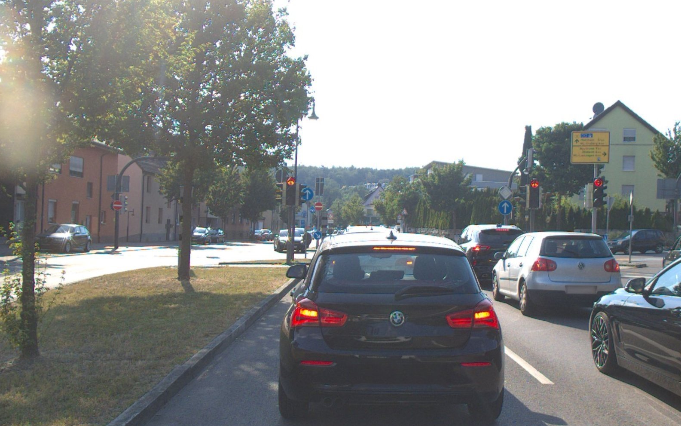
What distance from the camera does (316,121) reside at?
30.7 m

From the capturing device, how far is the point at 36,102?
6.18 meters

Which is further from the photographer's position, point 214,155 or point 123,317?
point 214,155

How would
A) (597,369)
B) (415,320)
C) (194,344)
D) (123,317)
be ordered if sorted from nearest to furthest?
(415,320) → (597,369) → (194,344) → (123,317)

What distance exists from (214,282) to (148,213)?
4835cm

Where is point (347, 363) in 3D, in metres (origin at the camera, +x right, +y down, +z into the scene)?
(0.05, 1.02, 4.89)

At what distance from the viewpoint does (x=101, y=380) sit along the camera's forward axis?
6.27 m

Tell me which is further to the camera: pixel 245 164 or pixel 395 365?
pixel 245 164

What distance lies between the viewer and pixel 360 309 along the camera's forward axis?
477 centimetres

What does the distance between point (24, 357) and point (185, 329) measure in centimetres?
241

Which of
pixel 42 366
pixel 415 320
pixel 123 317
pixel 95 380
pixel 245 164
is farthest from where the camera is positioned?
pixel 245 164

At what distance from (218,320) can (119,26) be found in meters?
4.97

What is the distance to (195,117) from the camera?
1545cm

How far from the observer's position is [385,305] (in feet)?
15.9

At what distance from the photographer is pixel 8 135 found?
6.94 metres

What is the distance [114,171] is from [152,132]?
1626 inches

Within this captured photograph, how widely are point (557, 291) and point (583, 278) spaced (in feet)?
1.72

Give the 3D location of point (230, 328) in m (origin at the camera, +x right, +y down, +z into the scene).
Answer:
(-1.50, 1.50, 9.52)

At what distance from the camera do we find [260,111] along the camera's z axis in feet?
55.2

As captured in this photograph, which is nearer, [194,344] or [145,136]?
[194,344]

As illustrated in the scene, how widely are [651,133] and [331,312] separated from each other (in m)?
70.4

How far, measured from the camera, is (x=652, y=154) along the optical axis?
5860 cm

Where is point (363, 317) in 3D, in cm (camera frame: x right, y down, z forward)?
(16, 70, 487)
